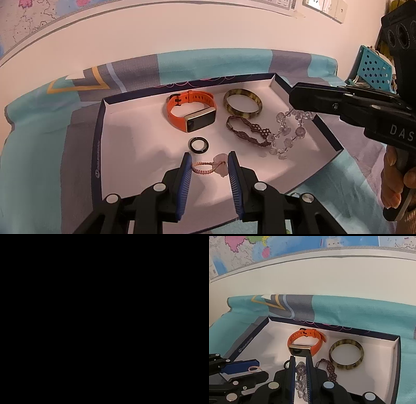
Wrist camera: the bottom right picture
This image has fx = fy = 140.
Input: Which of these is closer to the viewer: the spot at pixel (x=261, y=269) or the spot at pixel (x=360, y=299)?
Output: the spot at pixel (x=360, y=299)
Input: how far past the spot at pixel (x=271, y=347) is the spot at pixel (x=310, y=320), depth-wise
Round it. Say it as you would aloud.
Output: eight centimetres
Input: What's the depth to the spot at pixel (x=354, y=294)? Round it. Say it as you would aloud.
Output: twenty-nine centimetres
Input: does the camera sit more than 20 centimetres from the spot at pixel (x=325, y=269)
Yes or no?
Output: yes
Input: Please tell me the depth of the spot at pixel (x=350, y=299) as seen from the camera. Round it. Say it as you would aloud.
Output: twenty-nine centimetres
Input: need distance the spot at pixel (x=261, y=269) to the spot at pixel (x=354, y=294)
Round it. Say it as you would aloud.
Output: twenty-eight centimetres
